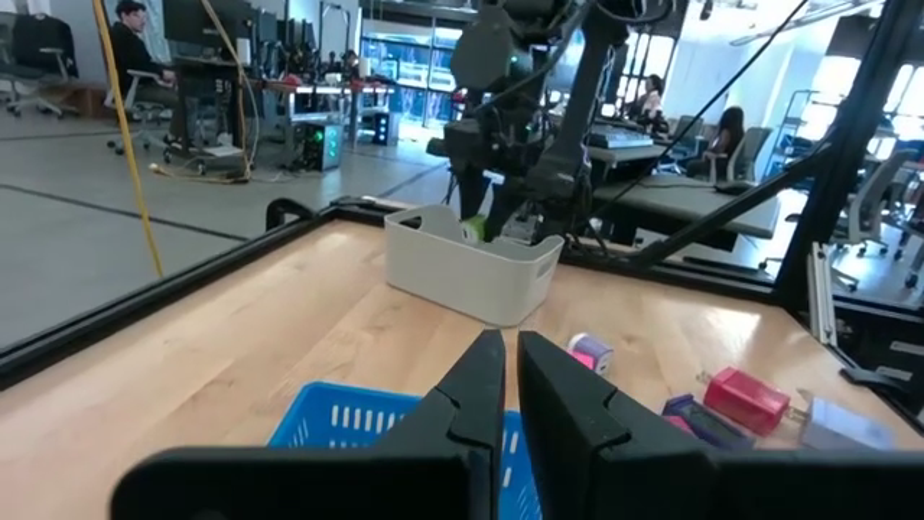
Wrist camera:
1. left/right distance from the fingertips to the small red rectangular block @ column 752, row 403
Measure in inches. No need to be exact. Leave out the unit. Count left as positive.
-9
2. From the tips of the fingers, how far is it to the blue slatted plastic basket @ column 341, row 416, in inches? No need to be exact. Leave out the unit.
8
3. How far to go forward till I'm level with the small red rectangular block @ column 752, row 403, in inches? No need to be exact. Leave out the unit.
9
4. how far is the small red rectangular block @ column 752, row 403 off the gripper line vertically in the hand cam
Measure in inches. No need to be exact. Leave out the unit. Use signs: + is down.
+8
